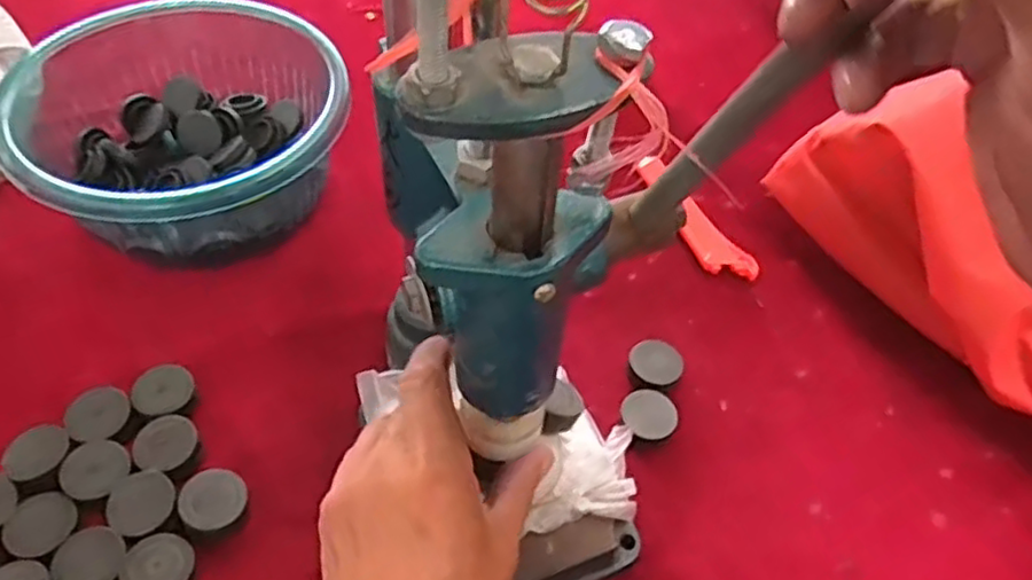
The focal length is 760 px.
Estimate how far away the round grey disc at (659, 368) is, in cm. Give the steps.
Opposite edges: (627, 364), (684, 364)
Real size ≈ 3.5 cm
Apparent size = 684 - 627 = 57 px
Depth = focal length × real size / apparent size = 760 × 3.5 / 57 = 46.7 cm
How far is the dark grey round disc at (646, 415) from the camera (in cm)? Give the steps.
Opposite edges: (620, 415), (678, 415)
Real size ≈ 3.4 cm
Apparent size = 678 - 620 = 58 px
Depth = focal length × real size / apparent size = 760 × 3.4 / 58 = 44.6 cm
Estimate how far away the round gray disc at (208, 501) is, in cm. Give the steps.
Opposite edges: (177, 501), (248, 501)
Real size ≈ 3.7 cm
Apparent size = 248 - 177 = 71 px
Depth = focal length × real size / apparent size = 760 × 3.7 / 71 = 39.6 cm
